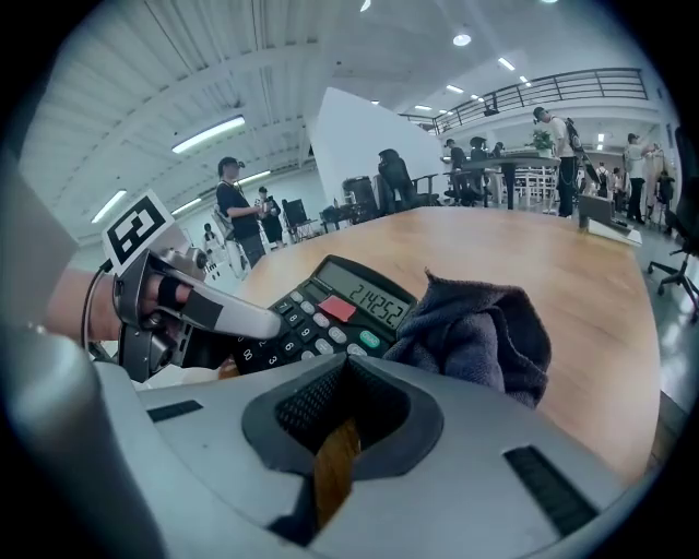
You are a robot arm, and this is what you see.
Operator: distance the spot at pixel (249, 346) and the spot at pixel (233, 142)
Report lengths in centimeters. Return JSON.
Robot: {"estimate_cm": 431.9}
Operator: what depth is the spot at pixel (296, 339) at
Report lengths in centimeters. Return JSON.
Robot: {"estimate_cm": 13.2}
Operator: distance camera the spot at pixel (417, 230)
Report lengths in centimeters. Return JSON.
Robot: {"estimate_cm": 46.9}
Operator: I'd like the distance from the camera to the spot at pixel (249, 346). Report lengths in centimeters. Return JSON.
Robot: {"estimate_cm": 12.9}
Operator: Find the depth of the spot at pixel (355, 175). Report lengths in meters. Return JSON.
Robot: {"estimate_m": 3.195}
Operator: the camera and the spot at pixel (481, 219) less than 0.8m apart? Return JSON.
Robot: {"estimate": true}
